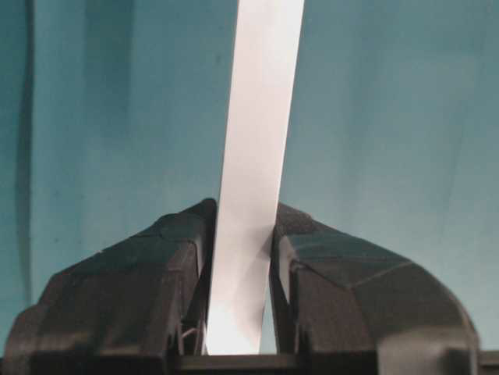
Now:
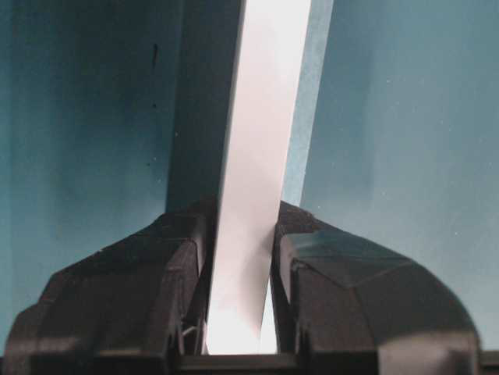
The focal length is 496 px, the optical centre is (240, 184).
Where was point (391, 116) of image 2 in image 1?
[321, 99]
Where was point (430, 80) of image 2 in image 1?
[338, 83]
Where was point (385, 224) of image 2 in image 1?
[322, 147]
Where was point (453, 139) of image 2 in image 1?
[349, 108]
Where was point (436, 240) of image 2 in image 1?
[345, 154]
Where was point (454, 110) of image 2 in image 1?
[349, 96]
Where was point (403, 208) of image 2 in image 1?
[329, 140]
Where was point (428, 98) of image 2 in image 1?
[337, 91]
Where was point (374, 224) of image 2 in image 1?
[317, 147]
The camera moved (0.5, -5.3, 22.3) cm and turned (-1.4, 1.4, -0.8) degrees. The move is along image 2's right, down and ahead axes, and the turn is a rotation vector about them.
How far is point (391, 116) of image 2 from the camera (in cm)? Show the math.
In image 1: (321, 99)
Lens distortion: small
Without the rotation = (321, 99) rotated by (1.4, -1.4, 0.8) degrees = (310, 88)
Disparity in x = 310 − 391 = -81 px
Pixels from centre = 310 − 240 = 70 px
Depth = (focal length × move right − pixels from centre × move ahead) / disparity = (496 × 0.5 − 70 × 22.3) / (-81) = (248 − 1561) / (-81) = -1313 / (-81) = 16.2 cm
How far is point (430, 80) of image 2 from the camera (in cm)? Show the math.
In image 1: (338, 83)
Lens distortion: small
Without the rotation = (338, 83) rotated by (1.4, -1.4, 0.8) degrees = (327, 72)
Disparity in x = 327 − 430 = -103 px
Pixels from centre = 327 − 240 = 87 px
Depth = (focal length × move right − pixels from centre × move ahead) / disparity = (496 × 0.5 − 87 × 22.3) / (-103) = (248 − 1940.1) / (-103) = -1692.1 / (-103) = 16.4 cm
